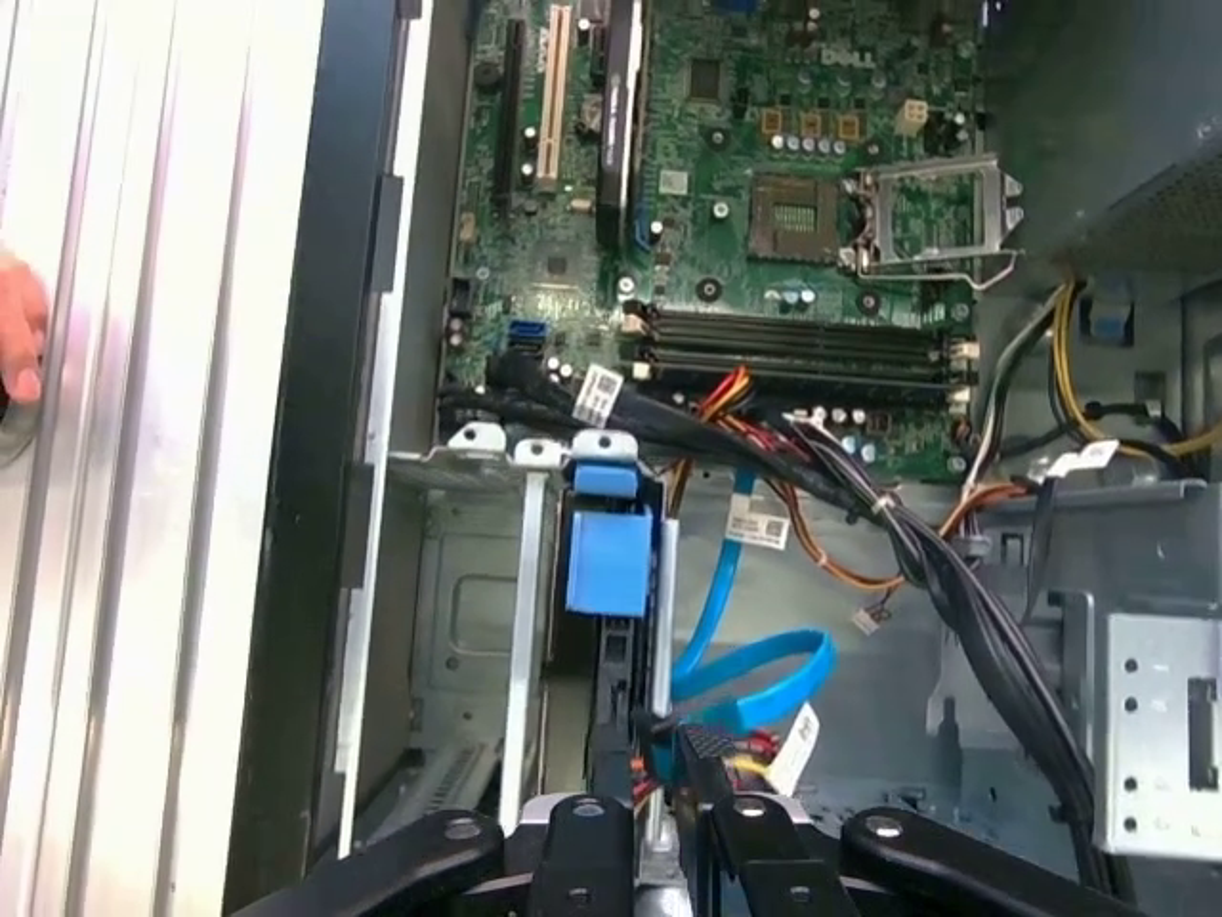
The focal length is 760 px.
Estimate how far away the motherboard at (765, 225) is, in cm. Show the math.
Actual size ≈ 24.4 cm
Edges: (461, 194), (996, 249)
Size in the image = sqrt((996 - 461)^2 + (249 - 194)^2) = 538 px
Distance = focal length * actual size / size in the image = 760 * 24.4 / 538 = 34.5 cm
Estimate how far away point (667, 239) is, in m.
0.356
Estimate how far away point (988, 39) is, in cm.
36.9
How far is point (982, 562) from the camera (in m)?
0.320
